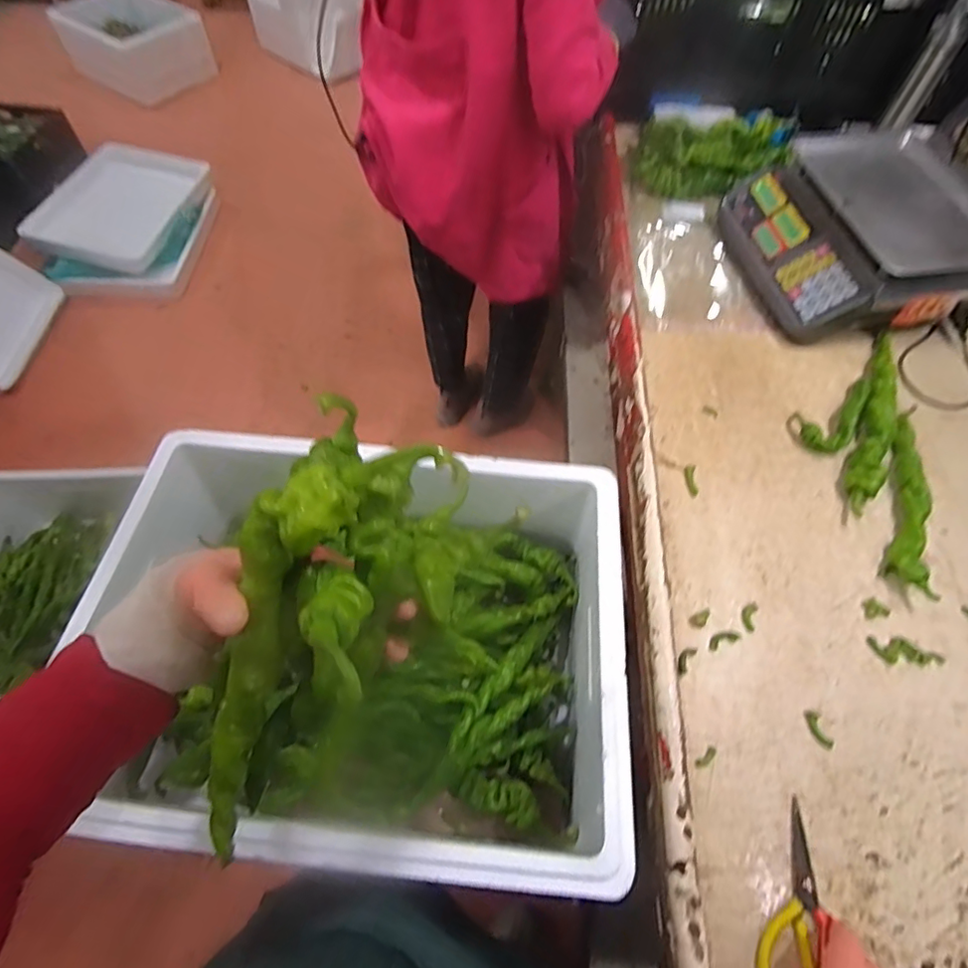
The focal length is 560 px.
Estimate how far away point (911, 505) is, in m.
0.709
